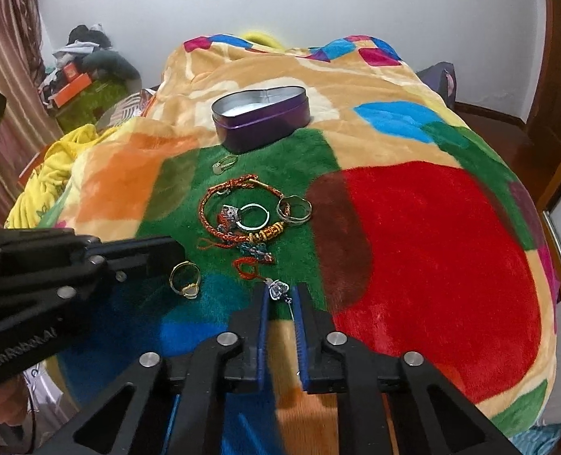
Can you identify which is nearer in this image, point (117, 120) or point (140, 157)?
point (140, 157)

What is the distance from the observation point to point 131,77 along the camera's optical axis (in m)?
1.33

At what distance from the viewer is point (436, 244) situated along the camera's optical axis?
12.1 centimetres

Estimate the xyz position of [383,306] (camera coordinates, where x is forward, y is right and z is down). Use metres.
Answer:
(0.110, 0.050, 0.038)

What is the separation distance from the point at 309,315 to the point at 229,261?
2.38 inches

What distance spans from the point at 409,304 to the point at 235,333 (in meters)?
0.08

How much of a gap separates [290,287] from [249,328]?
0.143 ft

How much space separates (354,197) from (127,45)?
6.420ft

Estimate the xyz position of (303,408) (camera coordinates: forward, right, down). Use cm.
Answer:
(9.1, 1.1, 8.2)

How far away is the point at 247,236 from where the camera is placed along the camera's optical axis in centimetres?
14.1

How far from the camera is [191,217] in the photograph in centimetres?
16.3

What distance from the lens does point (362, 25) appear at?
1020 mm

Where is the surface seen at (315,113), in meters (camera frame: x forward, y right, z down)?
(0.250, 0.038, -0.123)

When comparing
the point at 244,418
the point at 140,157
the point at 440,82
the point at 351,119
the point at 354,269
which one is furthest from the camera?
the point at 440,82

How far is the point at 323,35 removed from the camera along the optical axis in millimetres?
1117

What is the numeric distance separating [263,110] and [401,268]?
0.527 ft

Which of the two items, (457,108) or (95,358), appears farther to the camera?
(457,108)

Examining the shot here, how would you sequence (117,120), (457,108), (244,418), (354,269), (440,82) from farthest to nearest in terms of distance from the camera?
(457,108), (440,82), (117,120), (354,269), (244,418)

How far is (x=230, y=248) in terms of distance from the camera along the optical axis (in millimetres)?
140

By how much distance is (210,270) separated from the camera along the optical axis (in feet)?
0.43

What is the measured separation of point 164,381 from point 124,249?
0.07m

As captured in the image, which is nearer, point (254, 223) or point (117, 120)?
point (254, 223)

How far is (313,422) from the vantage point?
0.289ft
